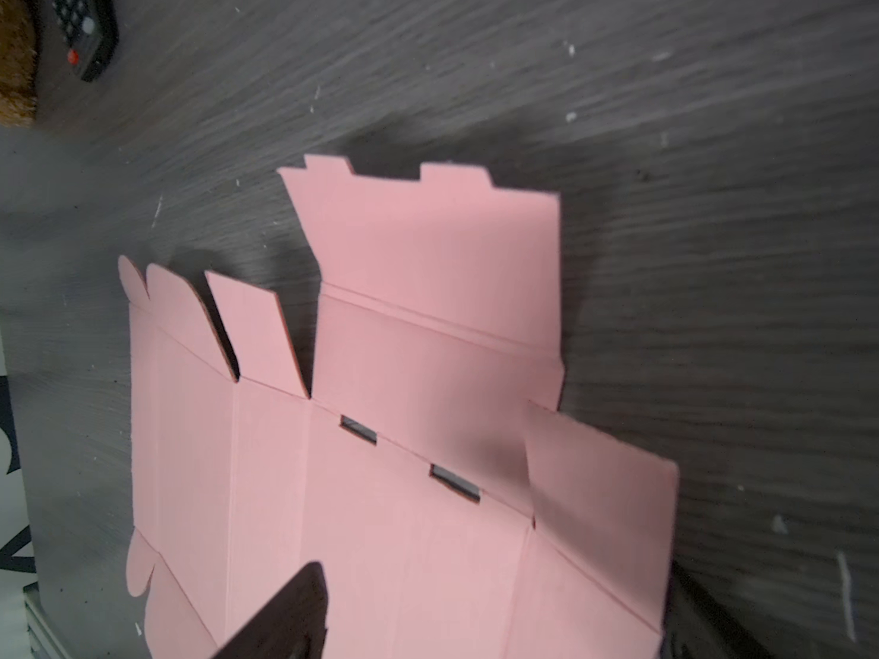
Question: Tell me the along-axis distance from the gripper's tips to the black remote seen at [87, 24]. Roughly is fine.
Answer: Close to 21 centimetres.

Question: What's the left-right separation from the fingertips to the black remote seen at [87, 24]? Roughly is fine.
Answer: Roughly 21 centimetres left.

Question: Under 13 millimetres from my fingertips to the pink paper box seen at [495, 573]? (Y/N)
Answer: N

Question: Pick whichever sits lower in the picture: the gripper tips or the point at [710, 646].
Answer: In the picture, the point at [710, 646] appears lower than the gripper tips.

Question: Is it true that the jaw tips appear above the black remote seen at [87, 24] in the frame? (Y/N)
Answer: N.

